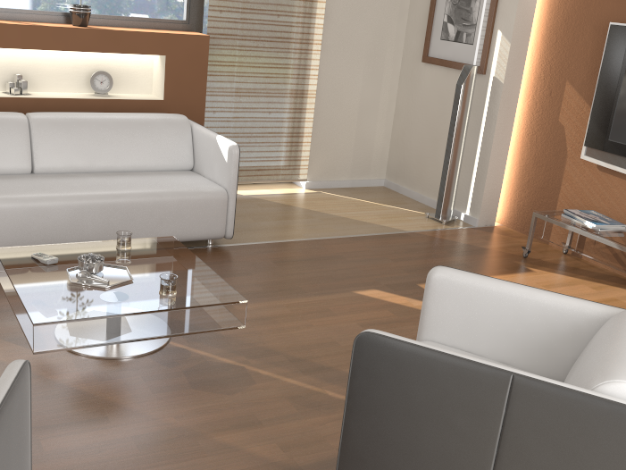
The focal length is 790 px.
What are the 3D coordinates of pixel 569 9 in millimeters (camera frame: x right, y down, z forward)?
(1740, -1533, 5525)

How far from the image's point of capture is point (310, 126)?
6463 mm

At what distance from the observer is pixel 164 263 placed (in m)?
3.71

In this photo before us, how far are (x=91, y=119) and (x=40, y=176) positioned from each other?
0.51 metres

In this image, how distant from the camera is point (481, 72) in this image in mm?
5891

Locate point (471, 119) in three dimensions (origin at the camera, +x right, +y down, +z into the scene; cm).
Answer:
(119, -87, 605)

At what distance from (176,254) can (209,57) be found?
8.01 feet

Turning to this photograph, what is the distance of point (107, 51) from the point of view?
5374 millimetres

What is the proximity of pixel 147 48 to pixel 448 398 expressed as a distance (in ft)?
13.1

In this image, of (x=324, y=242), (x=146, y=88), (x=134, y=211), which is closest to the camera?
(x=134, y=211)

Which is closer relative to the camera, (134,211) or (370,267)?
(134,211)

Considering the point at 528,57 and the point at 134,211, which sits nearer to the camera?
the point at 134,211

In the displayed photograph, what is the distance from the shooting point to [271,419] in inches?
120

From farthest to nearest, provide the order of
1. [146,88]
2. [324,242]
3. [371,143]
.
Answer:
[371,143] → [146,88] → [324,242]

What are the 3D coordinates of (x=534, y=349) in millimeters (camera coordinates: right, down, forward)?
(785, 408, 2852)

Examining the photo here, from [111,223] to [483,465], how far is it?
9.41ft

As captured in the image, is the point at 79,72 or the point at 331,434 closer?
the point at 331,434

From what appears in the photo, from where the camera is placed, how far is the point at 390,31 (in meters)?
6.59

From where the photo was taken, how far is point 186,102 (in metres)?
5.78

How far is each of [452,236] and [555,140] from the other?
3.21 feet

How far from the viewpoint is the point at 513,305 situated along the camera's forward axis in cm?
285

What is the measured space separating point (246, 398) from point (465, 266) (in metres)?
2.34

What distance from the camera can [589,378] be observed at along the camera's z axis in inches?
87.2
